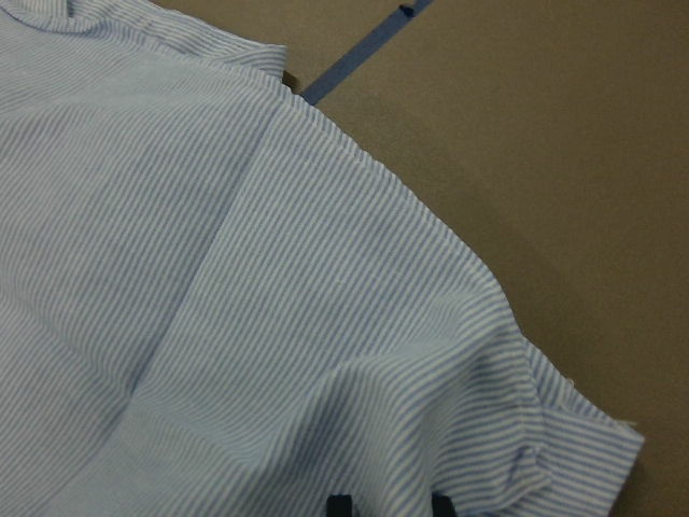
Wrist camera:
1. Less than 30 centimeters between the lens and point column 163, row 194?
Yes
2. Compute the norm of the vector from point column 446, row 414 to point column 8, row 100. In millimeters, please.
I get 226 millimeters.
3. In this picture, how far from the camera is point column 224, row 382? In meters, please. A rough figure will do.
I'd estimate 0.17 meters.
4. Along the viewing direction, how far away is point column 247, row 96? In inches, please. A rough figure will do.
Depth: 7 inches.
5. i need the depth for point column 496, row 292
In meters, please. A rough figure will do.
The depth is 0.15 meters.
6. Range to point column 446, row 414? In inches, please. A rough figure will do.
About 6 inches from the camera.
